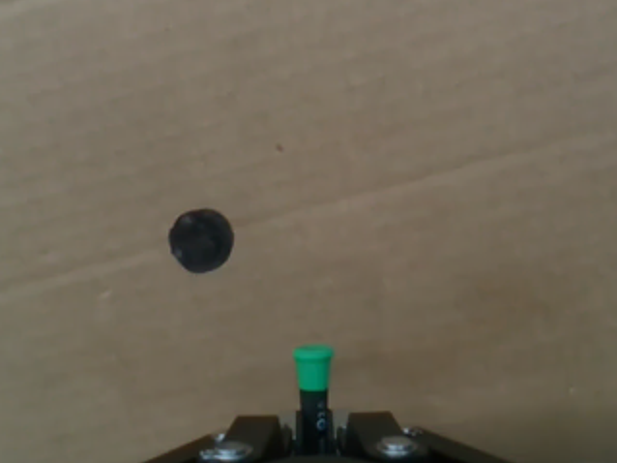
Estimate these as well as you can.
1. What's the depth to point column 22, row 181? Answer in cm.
28
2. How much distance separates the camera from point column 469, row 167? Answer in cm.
27
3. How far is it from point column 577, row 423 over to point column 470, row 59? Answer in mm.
135
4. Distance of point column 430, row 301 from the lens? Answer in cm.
29
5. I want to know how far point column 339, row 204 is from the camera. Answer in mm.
274
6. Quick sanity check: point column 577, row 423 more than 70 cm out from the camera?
No.
